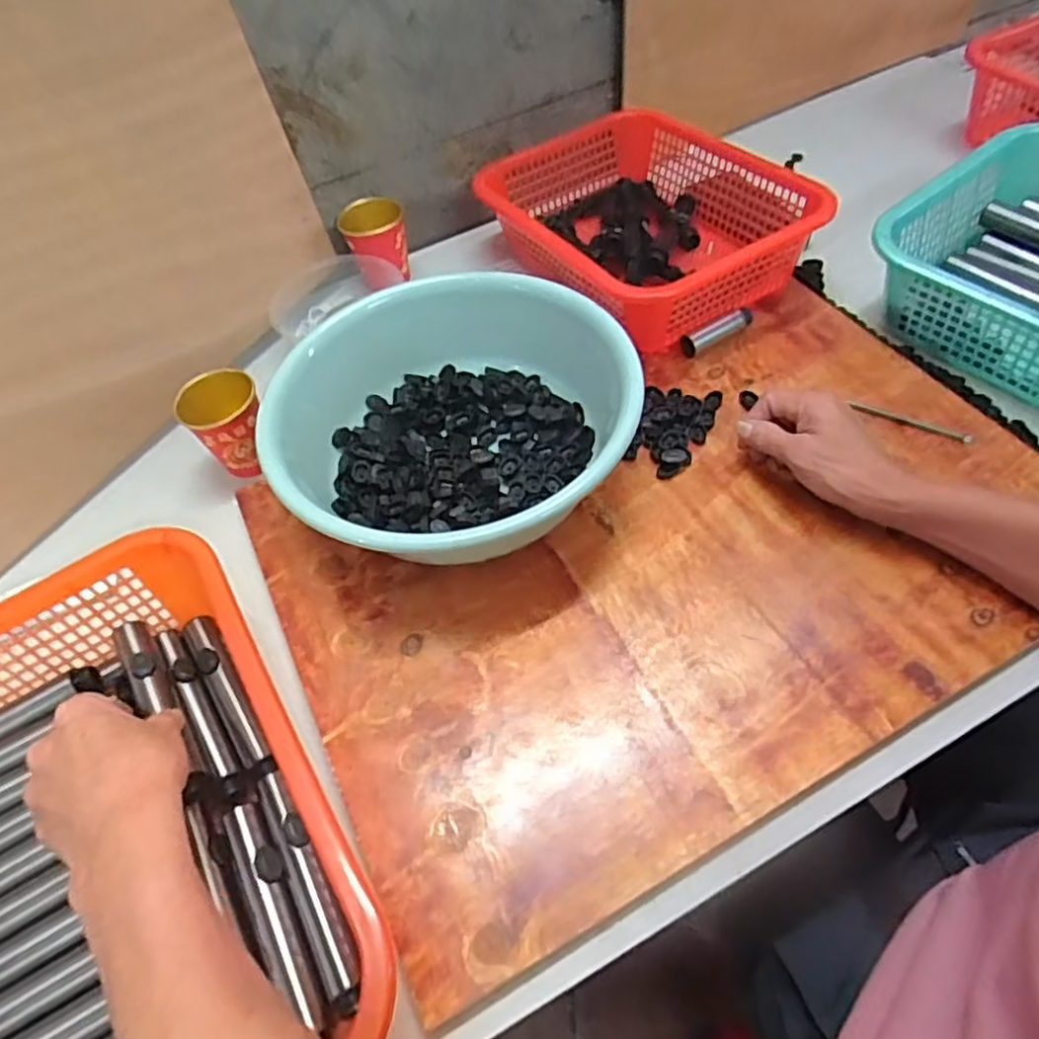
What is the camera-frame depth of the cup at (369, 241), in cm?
79.2
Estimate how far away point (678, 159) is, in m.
0.692
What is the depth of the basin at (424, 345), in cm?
58.4
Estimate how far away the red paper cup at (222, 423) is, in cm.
64.9
